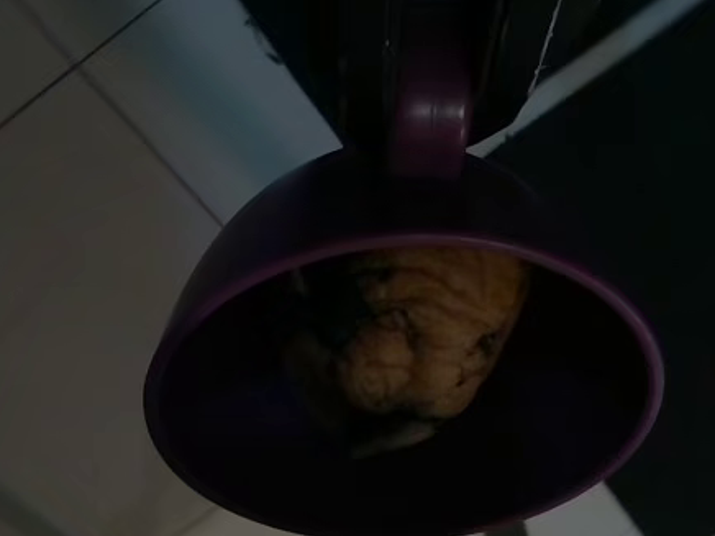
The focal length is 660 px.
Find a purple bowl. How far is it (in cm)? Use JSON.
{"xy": [569, 402], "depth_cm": 13.6}
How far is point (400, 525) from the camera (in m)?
0.142
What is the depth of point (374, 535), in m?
0.140
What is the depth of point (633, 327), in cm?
10.2
